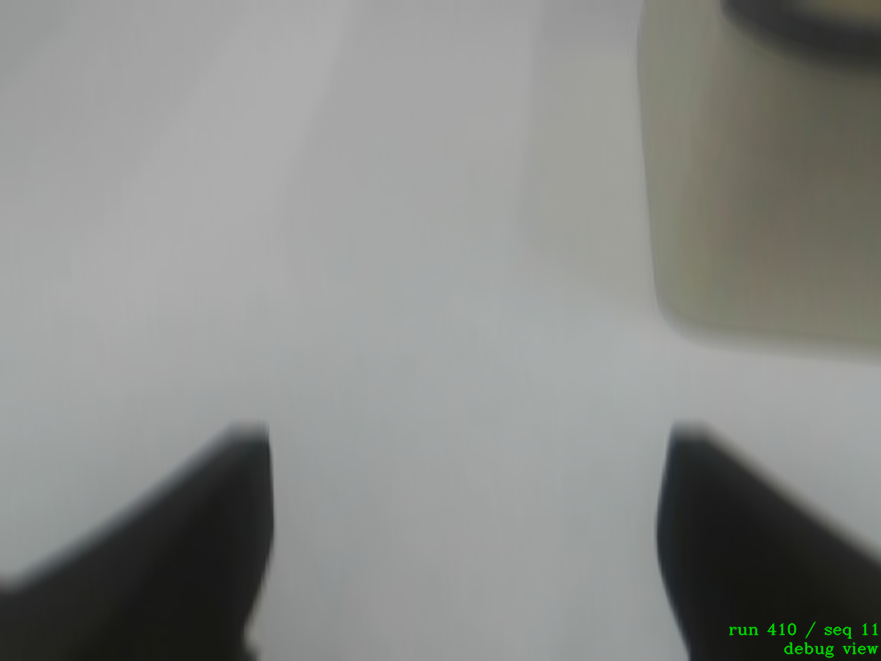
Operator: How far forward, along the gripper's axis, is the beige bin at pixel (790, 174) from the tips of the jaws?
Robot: 24.6 centimetres.
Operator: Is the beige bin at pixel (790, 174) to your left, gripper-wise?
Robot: No
